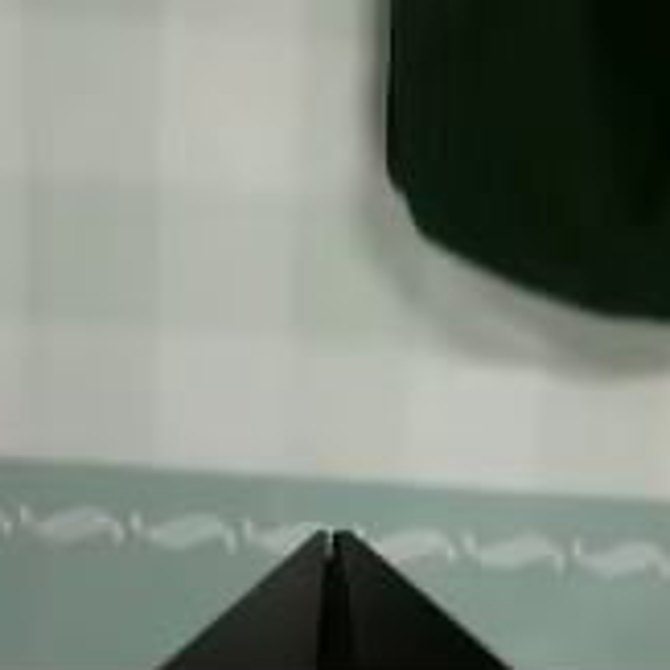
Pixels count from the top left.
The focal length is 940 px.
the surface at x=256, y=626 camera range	6 inches
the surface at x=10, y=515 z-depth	12 inches
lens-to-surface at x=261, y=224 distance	11 inches
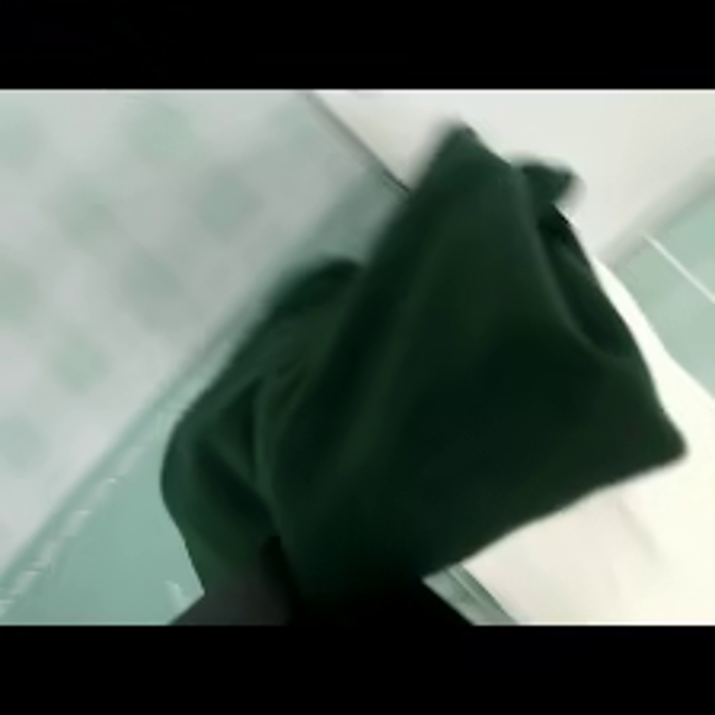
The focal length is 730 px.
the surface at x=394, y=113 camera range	19 inches
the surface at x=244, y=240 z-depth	20 inches
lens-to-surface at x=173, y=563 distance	22 inches
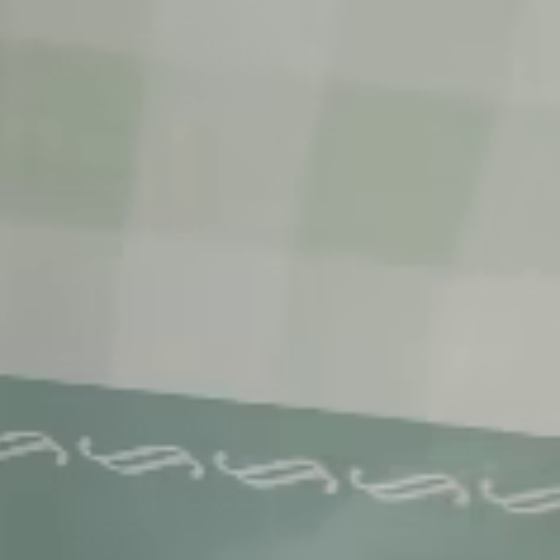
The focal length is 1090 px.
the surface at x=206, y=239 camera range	11 inches
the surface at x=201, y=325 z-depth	11 inches
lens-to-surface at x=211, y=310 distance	11 inches
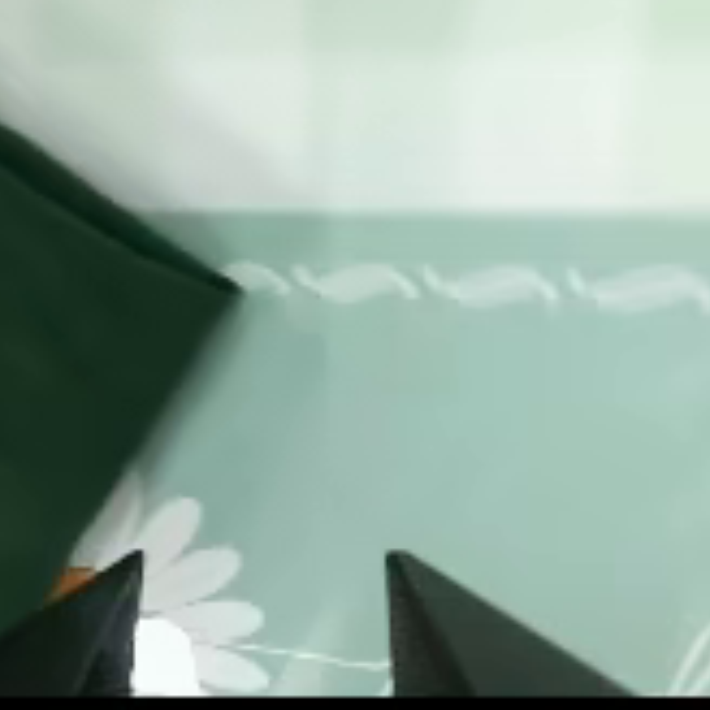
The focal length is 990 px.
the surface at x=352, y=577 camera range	11 inches
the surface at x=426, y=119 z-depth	10 inches
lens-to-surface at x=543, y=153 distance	10 inches
